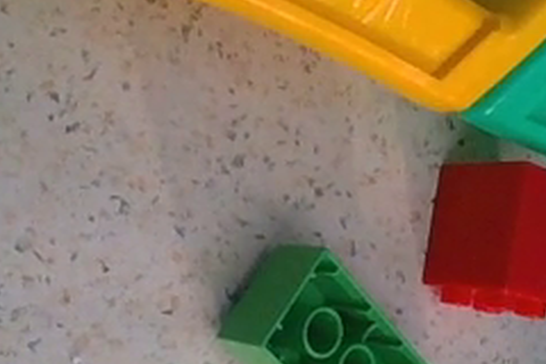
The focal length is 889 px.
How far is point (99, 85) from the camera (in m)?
0.21
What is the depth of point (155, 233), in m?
0.22
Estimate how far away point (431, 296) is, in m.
0.28
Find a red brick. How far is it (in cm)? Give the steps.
Location: (508, 237)
Endpoints: (494, 311), (515, 162)
Size in pixels = sqrt((515 - 494)^2 + (311 - 162)^2) = 150 px
Actual size: about 4.4 cm
Distance from the camera = focal length * actual size / size in pixels = 889 * 4.4 / 150 = 26.1 cm
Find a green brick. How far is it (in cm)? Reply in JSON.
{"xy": [335, 358], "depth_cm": 23.2}
